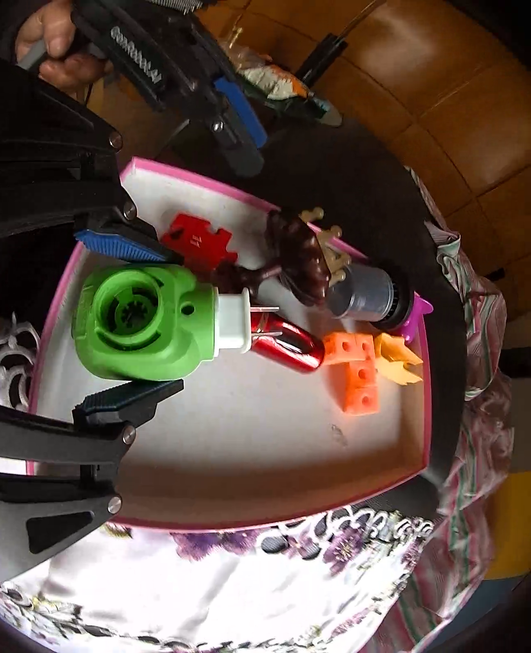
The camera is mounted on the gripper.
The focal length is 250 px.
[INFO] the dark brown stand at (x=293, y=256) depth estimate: 13.0 centimeters.
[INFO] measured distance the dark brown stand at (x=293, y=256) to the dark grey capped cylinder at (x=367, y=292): 7.0 centimeters.
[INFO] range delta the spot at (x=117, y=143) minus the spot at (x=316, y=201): -18.2 centimeters.
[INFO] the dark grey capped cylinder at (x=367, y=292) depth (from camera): 16.2 centimeters.
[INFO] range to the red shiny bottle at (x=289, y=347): 14.0 centimeters.
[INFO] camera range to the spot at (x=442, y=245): 41.9 centimeters.
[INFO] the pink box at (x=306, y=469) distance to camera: 14.3 centimeters.
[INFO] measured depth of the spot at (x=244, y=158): 11.9 centimeters.
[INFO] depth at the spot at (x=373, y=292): 16.3 centimeters.
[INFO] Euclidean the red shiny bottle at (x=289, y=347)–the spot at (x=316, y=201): 18.6 centimeters.
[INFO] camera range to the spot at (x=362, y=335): 17.0 centimeters.
